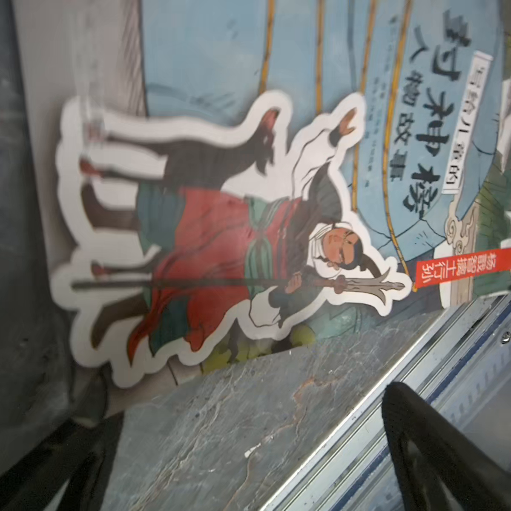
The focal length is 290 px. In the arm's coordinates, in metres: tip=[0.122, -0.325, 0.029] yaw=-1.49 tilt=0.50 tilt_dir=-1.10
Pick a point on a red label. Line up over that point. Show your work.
Red label: at (479, 263)
Going straight down, the gripper lands at: (224, 365)
Error right in the picture ~ 0.156 m
Error up in the picture ~ 0.018 m
Picture right, in the arm's axes = (cos(yaw), sin(yaw)) = (cos(-1.49), sin(-1.49)) = (0.081, -0.997)
Picture up, in the arm's axes = (-sin(yaw), cos(yaw)) = (0.997, 0.081)
Move = error right * picture right + error up * picture up = 0.156 * (0.081, -0.997) + 0.018 * (0.997, 0.081) = (0.031, -0.154) m
Goal = tip + move = (0.122, -0.325) + (0.031, -0.154) = (0.153, -0.479) m
Distance to move = sqrt(0.031**2 + (-0.154)**2) = 0.157 m
Lined up already (within 0.02 m)? 0.157 >= 0.02, so no
